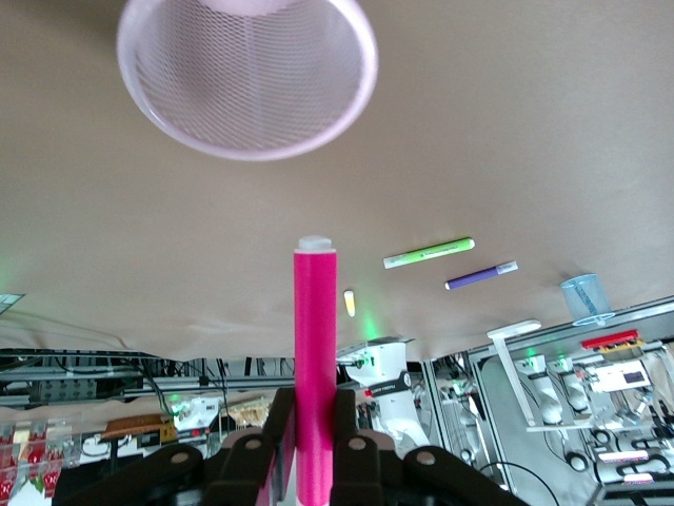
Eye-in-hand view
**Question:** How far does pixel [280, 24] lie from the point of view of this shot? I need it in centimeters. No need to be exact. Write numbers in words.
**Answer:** Twenty-one centimetres

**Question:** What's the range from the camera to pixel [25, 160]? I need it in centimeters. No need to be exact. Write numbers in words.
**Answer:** Thirty centimetres

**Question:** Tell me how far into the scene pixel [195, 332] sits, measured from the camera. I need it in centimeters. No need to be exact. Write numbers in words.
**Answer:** Seventy-eight centimetres

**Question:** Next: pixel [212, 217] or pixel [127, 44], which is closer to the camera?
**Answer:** Pixel [127, 44]

